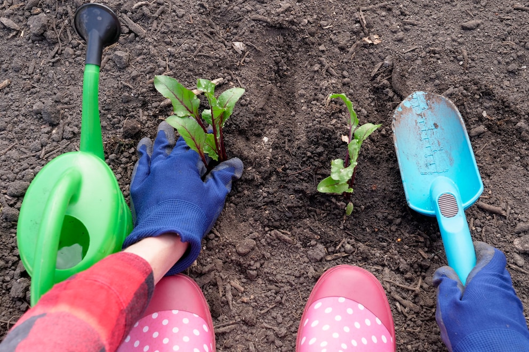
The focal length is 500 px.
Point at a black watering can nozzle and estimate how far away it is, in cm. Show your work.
Location: (96, 29)
Edges: (95, 3), (99, 65)
Span in the image = √((99 − 95)² + (65 − 3)²) = 62 px
Actual span ≈ 7.6 cm
Distance = focal length × actual span ÷ span in the image = 500 × 7.6 ÷ 62 = 61.3 cm
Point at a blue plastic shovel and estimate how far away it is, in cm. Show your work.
Location: (439, 170)
Edges: (418, 91), (464, 281)
Span in the image = √((464 − 418)² + (281 − 91)²) = 195 px
Actual span ≈ 25.9 cm
Distance = focal length × actual span ÷ span in the image = 500 × 25.9 ÷ 195 = 66.4 cm
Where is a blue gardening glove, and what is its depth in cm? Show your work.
Location: (176, 193)
Edges: (168, 123), (179, 271)
Span in the image = √((179 − 168)² + (271 − 123)²) = 148 px
Actual span ≈ 18.8 cm
Distance = focal length × actual span ÷ span in the image = 500 × 18.8 ÷ 148 = 63.5 cm
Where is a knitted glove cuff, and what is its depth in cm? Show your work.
Location: (173, 223)
Edges: (136, 221), (205, 234)
Span in the image = √((205 − 136)² + (234 − 221)²) = 70 px
Actual span ≈ 8.2 cm
Distance = focal length × actual span ÷ span in the image = 500 × 8.2 ÷ 70 = 58.6 cm
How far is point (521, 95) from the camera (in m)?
0.685
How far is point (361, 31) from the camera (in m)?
0.729
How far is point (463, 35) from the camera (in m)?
0.717
